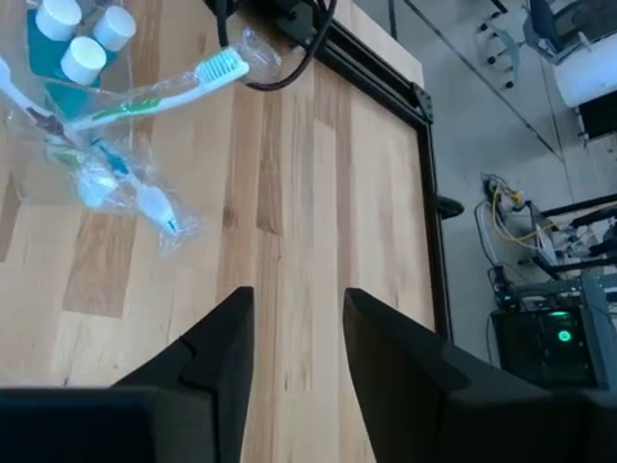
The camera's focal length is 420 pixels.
Q1. If a bug swapped left and right in a detector, which object would it wrongly call the right one, the toothbrush at 224,68 or the bottle at 115,27?
Options: the bottle | the toothbrush
A1. the bottle

Q2. To push the toothbrush at 224,68 away from the bottle at 115,27, should I put my hand on the left or right side of the toothbrush at 224,68, as seen from the camera?
Options: right | left
A2. left

